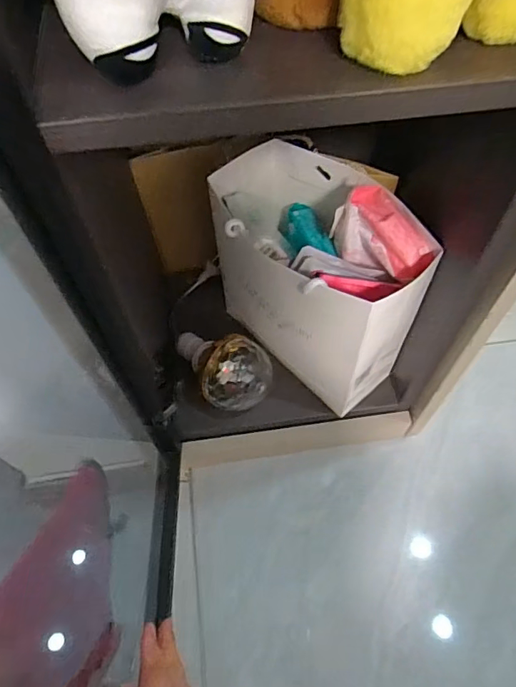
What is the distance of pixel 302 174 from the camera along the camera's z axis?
0.550 m

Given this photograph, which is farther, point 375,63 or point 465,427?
point 465,427

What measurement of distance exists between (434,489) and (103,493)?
1.508 ft

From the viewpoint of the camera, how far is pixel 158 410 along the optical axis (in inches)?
20.67

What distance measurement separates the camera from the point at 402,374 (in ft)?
1.982

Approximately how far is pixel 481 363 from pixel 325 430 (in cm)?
25.8

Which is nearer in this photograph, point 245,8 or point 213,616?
point 245,8

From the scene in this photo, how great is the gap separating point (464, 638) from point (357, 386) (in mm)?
318

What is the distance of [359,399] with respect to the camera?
62.0cm

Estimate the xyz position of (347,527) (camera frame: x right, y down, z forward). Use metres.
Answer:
(0.114, 0.233, 0.631)

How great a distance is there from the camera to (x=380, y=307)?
1.408 ft

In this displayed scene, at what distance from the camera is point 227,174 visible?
516 mm

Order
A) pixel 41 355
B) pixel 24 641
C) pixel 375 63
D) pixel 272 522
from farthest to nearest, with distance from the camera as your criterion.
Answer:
pixel 272 522 → pixel 41 355 → pixel 24 641 → pixel 375 63

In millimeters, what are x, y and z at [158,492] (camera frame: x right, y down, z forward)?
(-116, 174, 584)

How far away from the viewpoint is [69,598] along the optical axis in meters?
0.328

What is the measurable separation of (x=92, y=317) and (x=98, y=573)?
0.183 metres

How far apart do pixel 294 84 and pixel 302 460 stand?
0.504 metres

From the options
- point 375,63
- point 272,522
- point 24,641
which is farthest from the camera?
point 272,522

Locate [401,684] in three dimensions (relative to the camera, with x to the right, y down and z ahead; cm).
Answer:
(16.1, 38.3, 55.9)

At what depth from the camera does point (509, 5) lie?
0.250 meters

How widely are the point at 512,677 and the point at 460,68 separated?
0.624 m

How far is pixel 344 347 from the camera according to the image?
0.502 m

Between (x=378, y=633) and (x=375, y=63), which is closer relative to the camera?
(x=375, y=63)
